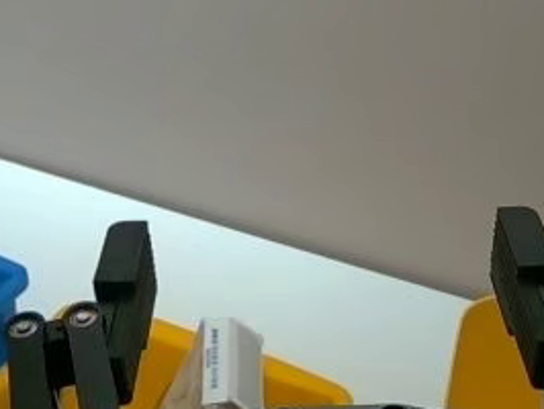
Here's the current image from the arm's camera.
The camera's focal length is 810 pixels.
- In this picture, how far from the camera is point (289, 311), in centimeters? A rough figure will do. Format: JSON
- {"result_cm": 60}
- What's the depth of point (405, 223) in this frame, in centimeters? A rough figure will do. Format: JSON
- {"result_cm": 62}
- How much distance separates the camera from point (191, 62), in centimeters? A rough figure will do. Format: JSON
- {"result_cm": 62}
